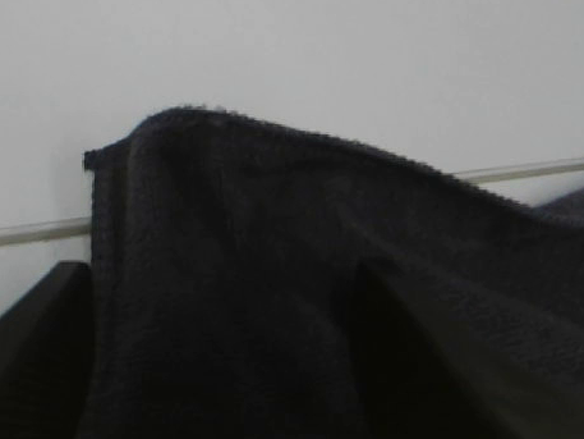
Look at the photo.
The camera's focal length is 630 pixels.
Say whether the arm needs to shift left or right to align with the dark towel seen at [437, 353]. right
